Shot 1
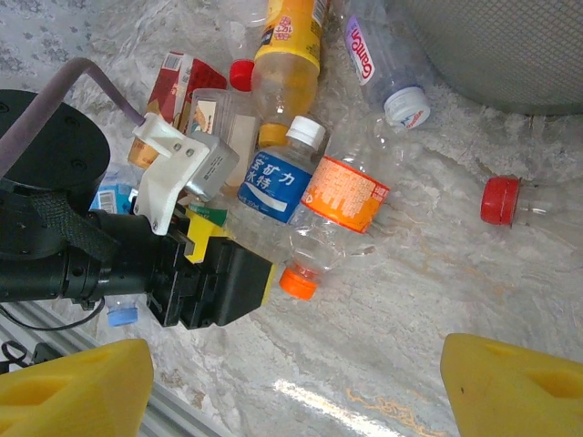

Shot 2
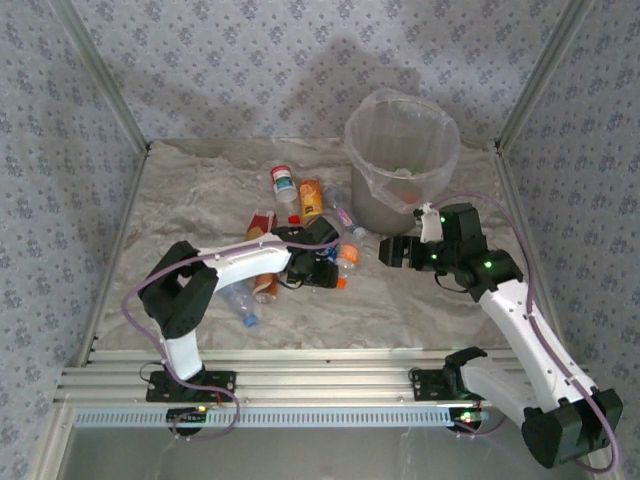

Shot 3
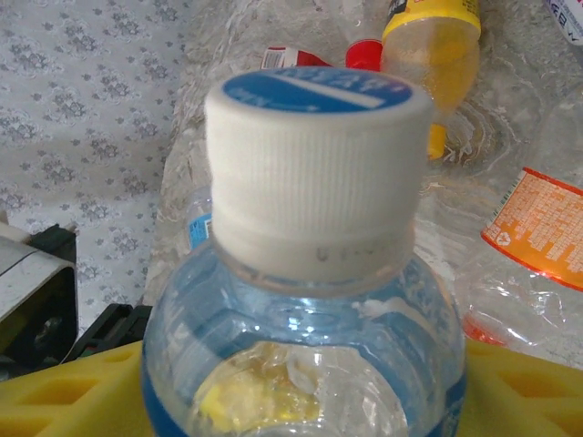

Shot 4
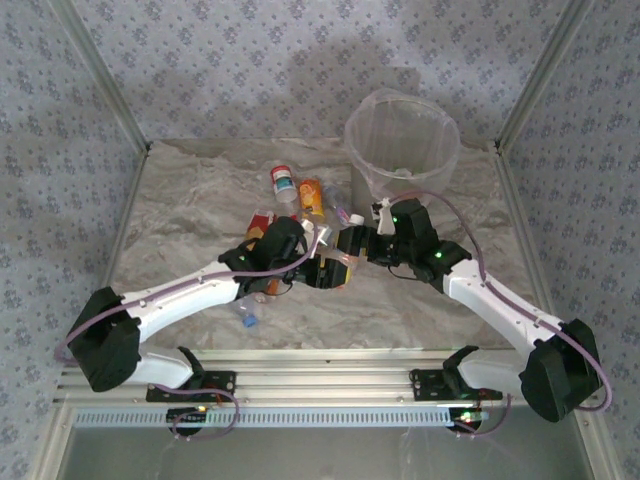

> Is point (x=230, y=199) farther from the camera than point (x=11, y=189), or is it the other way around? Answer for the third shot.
Farther: point (x=11, y=189)
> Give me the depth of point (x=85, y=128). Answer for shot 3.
The camera is 24.7 inches from point (x=85, y=128).
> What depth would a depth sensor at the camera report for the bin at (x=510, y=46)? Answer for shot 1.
7.4 inches from the camera.
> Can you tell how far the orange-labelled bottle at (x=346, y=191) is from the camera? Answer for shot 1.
The depth is 10.1 inches.
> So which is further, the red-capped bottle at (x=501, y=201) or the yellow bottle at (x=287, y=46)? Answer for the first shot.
My answer is the yellow bottle.
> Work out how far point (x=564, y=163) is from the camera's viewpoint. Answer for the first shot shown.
Around 9.3 inches.
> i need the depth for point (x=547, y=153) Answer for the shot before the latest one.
Looks like 8.4 inches.
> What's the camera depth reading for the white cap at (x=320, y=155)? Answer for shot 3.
Its depth is about 2.2 inches.
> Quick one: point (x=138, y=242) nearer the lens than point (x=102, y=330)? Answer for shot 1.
yep
